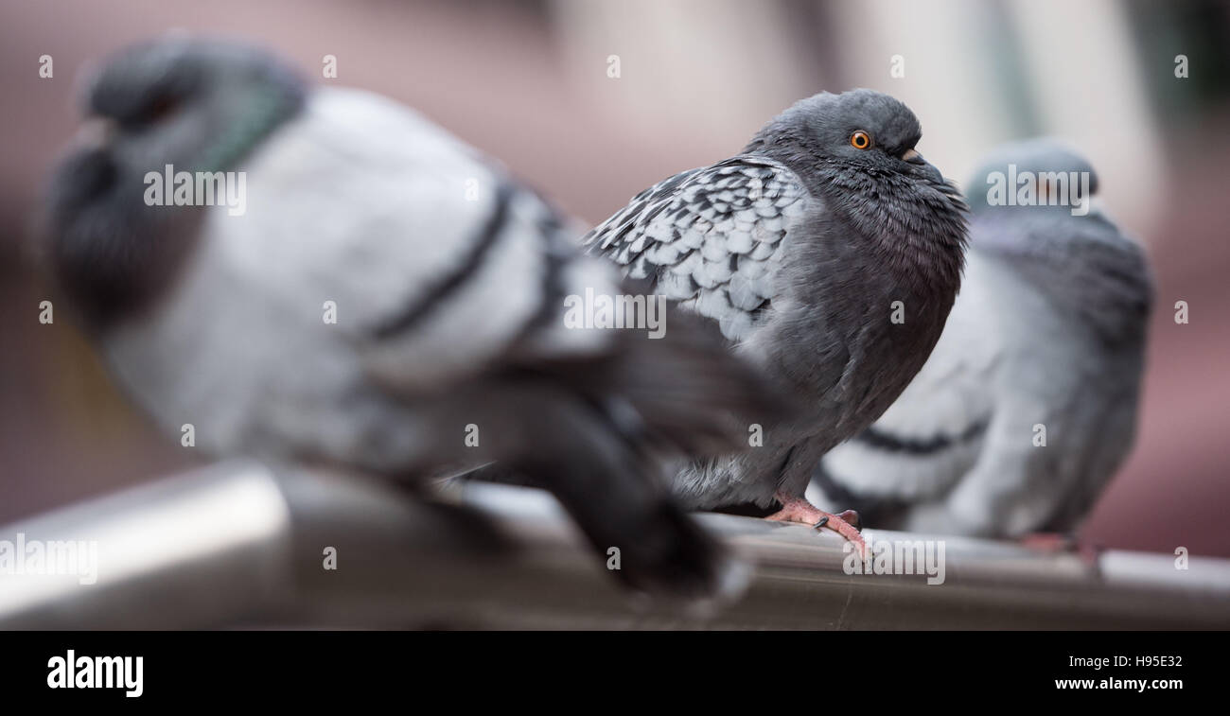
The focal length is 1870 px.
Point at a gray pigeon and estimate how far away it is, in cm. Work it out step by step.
Position in the image: (376, 304)
Edge pixels: (75, 151), (734, 565)
Span in pixels = sqrt((734 - 75)^2 + (565 - 151)^2) = 778 px
Real span: about 28.0 cm
Distance from the camera = focal length * real span / span in pixels = 1870 * 28.0 / 778 = 67.3 cm
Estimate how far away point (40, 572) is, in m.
0.59
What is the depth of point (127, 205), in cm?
66.2
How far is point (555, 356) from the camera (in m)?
0.68
